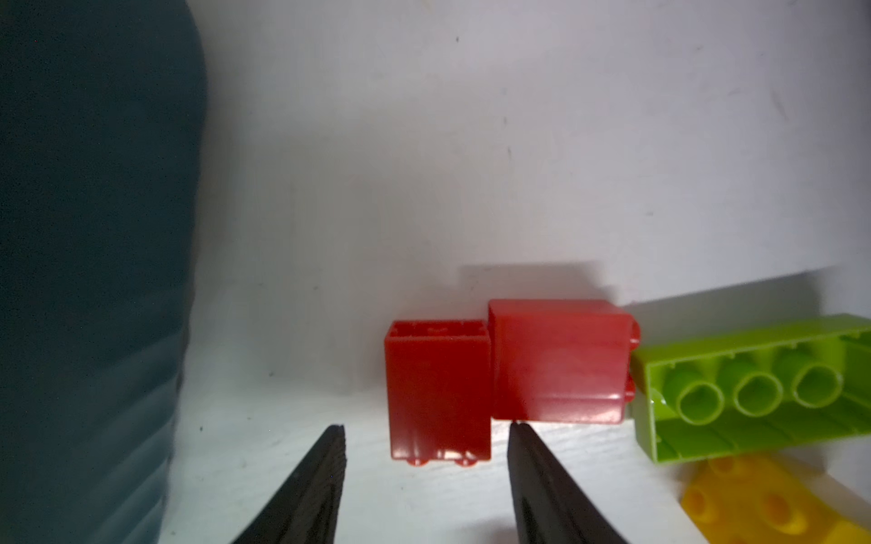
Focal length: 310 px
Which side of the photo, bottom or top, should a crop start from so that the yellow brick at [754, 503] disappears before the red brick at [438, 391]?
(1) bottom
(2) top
1
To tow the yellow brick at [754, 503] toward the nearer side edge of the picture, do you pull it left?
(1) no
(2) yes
1
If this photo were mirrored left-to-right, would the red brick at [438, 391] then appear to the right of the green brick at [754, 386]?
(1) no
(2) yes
2
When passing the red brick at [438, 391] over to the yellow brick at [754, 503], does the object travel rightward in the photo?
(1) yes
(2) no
1
